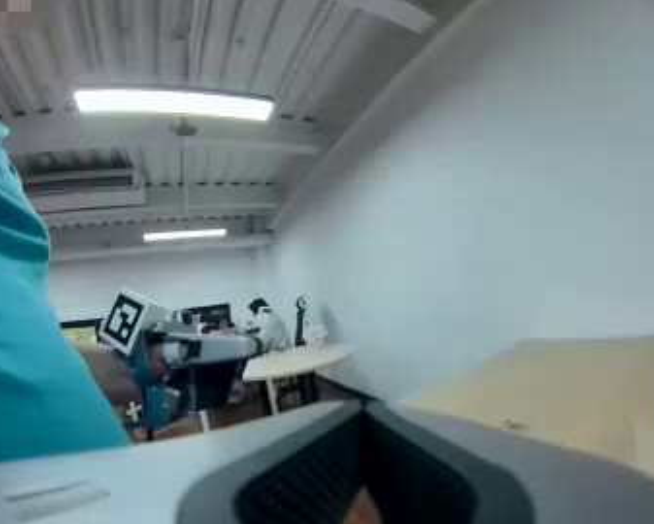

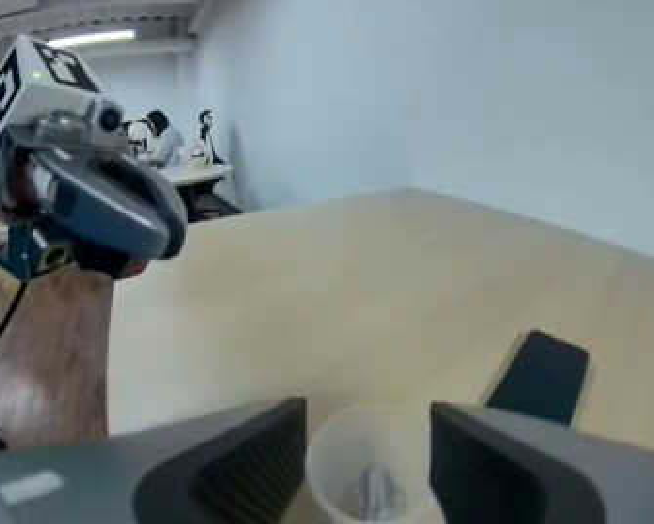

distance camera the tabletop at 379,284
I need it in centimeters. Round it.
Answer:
43
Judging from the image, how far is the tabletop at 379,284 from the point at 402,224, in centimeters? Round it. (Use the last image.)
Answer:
30
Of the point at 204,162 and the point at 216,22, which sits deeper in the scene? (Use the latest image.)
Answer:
point at 216,22
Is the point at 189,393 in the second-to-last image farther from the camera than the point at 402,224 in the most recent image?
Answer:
no
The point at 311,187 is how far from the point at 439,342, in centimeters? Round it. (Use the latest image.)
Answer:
162
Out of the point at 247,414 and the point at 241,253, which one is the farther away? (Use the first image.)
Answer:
point at 241,253
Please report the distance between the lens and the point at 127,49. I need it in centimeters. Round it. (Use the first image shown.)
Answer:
159
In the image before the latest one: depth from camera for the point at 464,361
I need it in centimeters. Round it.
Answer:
164
